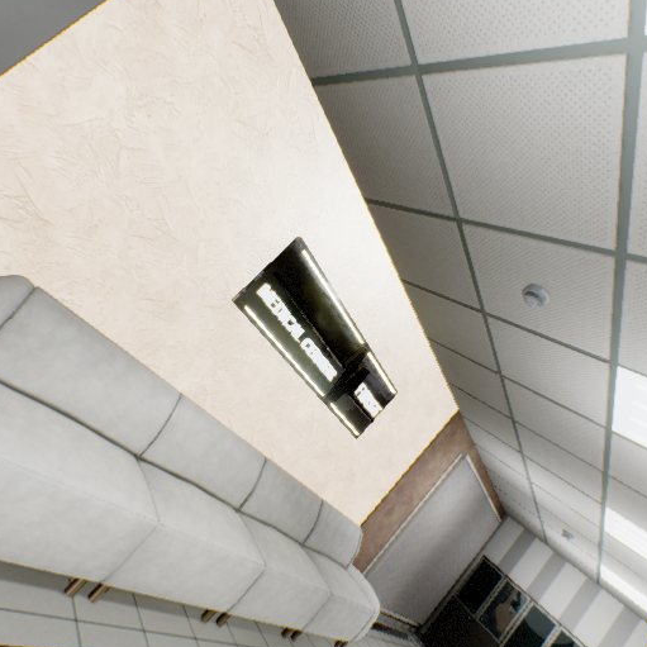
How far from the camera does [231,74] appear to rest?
2.55 metres

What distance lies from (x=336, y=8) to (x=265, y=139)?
89 cm

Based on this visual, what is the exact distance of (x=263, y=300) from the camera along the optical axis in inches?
127

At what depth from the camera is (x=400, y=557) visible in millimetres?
6571

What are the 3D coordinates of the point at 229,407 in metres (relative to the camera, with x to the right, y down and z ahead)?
(-0.82, 0.73, 3.51)

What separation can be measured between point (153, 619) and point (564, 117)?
12.0 ft

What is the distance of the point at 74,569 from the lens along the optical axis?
2.13m

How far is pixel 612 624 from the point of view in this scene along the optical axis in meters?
7.59

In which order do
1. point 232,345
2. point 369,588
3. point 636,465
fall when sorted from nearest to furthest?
point 232,345
point 636,465
point 369,588

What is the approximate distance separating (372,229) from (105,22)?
93.6 inches

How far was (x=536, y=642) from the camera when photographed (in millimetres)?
7473

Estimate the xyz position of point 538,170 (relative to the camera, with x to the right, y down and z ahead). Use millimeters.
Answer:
(1076, -765, 2057)

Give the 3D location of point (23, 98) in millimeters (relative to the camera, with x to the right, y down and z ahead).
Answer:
(-1502, -1124, 2021)

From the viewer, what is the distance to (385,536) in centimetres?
623

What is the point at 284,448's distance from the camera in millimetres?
4120

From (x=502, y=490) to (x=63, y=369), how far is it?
26.5ft

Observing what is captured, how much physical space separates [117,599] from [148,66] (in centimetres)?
320

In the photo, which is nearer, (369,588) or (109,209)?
(109,209)

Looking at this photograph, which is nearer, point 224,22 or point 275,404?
point 224,22

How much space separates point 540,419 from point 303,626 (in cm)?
313

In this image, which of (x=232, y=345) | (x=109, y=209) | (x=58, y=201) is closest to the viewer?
(x=58, y=201)

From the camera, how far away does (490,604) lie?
8098mm

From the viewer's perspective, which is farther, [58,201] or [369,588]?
[369,588]
